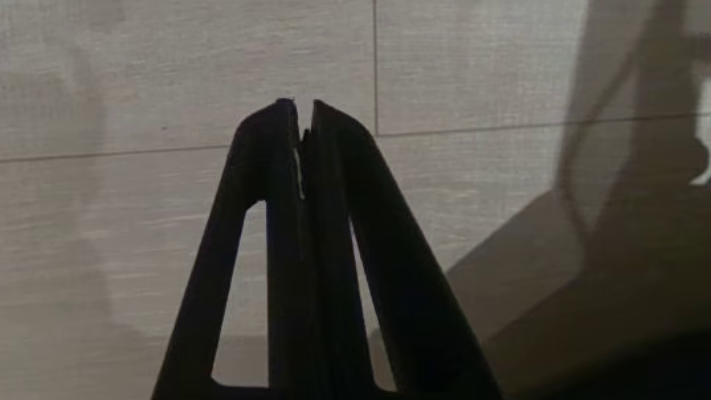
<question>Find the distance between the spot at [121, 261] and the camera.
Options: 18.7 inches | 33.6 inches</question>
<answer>18.7 inches</answer>
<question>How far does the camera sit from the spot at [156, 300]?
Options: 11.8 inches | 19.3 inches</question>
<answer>19.3 inches</answer>
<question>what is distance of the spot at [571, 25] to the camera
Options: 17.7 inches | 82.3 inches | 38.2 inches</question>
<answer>17.7 inches</answer>
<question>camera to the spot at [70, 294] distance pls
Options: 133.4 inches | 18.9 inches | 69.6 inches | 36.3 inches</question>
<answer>18.9 inches</answer>
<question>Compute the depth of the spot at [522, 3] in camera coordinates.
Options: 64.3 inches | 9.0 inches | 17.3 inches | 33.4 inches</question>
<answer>17.3 inches</answer>
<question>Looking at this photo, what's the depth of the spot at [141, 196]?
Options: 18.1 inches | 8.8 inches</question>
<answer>18.1 inches</answer>
